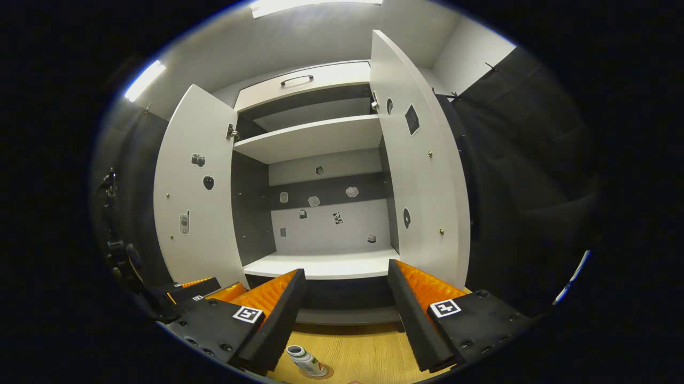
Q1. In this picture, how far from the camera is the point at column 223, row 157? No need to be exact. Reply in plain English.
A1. Somewhere near 387 millimetres.

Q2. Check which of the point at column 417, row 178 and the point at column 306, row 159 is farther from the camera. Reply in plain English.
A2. Farther: the point at column 306, row 159

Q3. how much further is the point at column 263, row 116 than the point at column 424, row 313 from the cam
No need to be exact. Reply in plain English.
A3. Approximately 465 millimetres.

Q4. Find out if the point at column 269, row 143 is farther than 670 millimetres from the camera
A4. no

